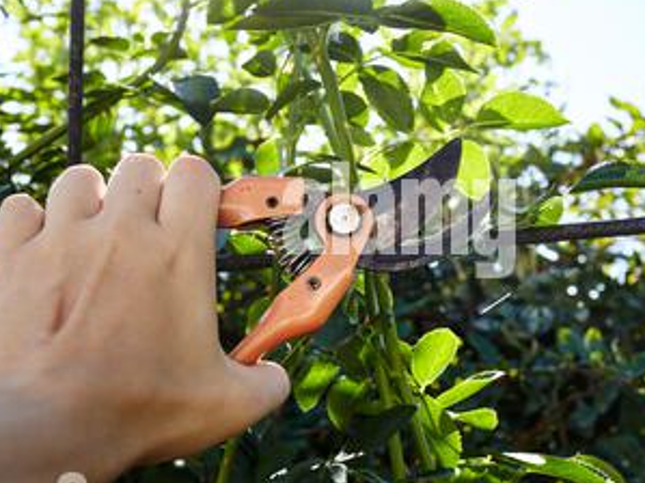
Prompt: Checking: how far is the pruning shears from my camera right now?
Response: I'd estimate 921 mm.

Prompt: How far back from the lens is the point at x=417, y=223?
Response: Depth: 955 mm.

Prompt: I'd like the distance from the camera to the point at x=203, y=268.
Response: It's about 875 mm away.

